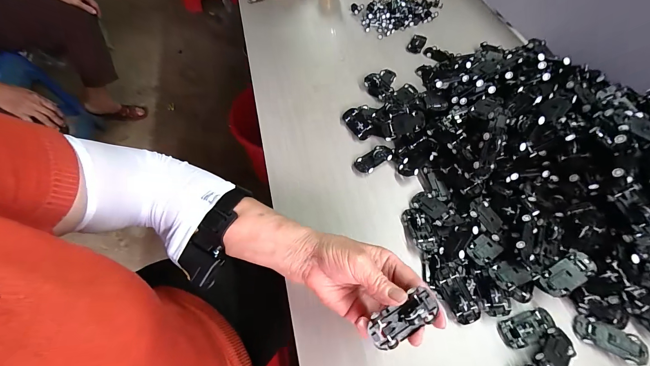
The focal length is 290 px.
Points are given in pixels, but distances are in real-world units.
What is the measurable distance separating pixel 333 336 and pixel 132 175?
0.907 ft

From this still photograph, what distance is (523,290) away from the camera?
34.6cm

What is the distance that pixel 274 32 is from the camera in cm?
67.5

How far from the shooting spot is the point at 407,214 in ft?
1.325

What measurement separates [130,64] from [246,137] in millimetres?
964

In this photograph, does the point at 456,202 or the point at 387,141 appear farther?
the point at 387,141

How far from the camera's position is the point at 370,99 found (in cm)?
52.0

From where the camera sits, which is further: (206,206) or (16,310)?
(206,206)

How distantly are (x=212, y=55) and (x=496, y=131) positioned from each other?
1633 millimetres

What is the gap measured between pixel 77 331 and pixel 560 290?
1.471ft

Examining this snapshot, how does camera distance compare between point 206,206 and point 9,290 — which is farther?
point 206,206

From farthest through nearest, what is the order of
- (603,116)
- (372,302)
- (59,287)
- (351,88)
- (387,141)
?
(351,88) > (387,141) > (603,116) > (372,302) > (59,287)

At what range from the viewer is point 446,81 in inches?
18.05

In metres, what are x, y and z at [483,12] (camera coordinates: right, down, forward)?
(0.363, -0.389, 0.658)

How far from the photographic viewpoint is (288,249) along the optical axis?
300 mm

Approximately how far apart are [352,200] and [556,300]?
10.88 inches

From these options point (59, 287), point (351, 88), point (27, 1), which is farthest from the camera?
point (27, 1)

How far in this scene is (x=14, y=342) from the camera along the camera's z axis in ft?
0.477

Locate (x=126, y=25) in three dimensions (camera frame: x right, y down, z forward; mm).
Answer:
(-1012, -799, 1464)

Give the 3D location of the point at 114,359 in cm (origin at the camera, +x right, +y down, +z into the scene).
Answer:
(-13.0, 10.9, 17.8)

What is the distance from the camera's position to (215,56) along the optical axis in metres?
1.597

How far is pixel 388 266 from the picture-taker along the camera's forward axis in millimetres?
286

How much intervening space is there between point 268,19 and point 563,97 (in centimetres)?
61.8
